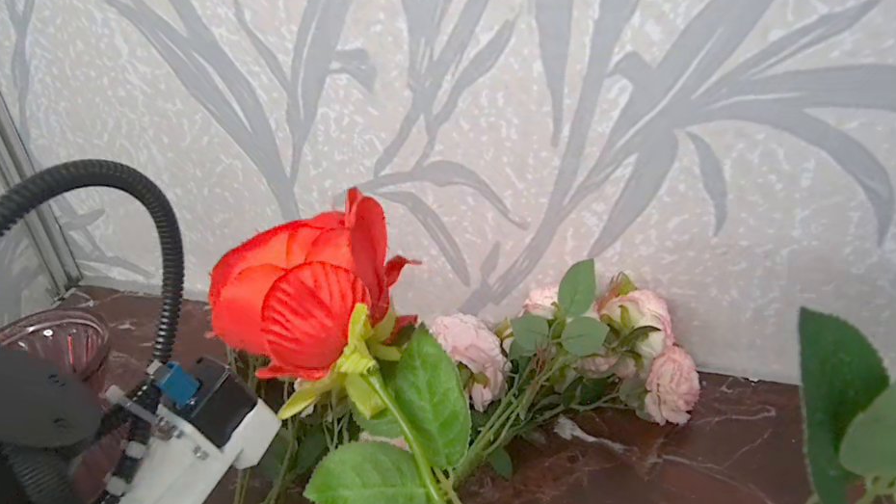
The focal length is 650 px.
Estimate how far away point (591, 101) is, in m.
0.57
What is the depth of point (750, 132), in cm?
54.0
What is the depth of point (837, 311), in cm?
59.2
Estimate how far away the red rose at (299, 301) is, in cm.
24.4
